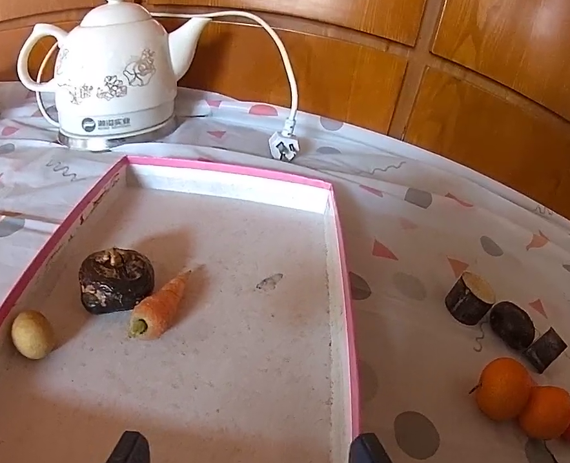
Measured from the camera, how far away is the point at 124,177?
33.0 cm

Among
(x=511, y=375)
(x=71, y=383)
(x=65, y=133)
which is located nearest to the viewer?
(x=71, y=383)

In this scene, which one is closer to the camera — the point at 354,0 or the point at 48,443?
the point at 48,443

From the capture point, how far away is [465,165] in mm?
526

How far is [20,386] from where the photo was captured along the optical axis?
16.0cm

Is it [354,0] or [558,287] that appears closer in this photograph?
[558,287]

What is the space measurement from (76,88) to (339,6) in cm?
32.6

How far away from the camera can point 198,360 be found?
199 mm

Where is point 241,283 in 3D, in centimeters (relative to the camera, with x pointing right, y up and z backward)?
(-2.8, -3.4, -25.5)

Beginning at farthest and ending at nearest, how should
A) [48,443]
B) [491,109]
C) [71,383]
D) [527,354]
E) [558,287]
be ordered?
[491,109], [558,287], [527,354], [71,383], [48,443]

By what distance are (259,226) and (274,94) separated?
28.3 centimetres

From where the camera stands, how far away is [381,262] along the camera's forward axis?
317 mm

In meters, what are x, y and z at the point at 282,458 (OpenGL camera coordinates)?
(0.000, -0.103, -0.161)

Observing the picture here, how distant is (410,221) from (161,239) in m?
0.240

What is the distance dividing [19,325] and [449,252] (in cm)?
35.5

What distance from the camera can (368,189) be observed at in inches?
15.64

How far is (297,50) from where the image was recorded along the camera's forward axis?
1.611ft

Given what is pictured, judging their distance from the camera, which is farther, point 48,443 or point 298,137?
point 298,137

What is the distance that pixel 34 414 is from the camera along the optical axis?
15.0 centimetres

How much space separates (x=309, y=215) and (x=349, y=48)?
276 millimetres

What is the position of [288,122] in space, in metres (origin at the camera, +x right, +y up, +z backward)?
(0.006, 0.122, -0.429)

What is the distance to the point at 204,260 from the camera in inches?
10.60

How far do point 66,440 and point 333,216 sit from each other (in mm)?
233
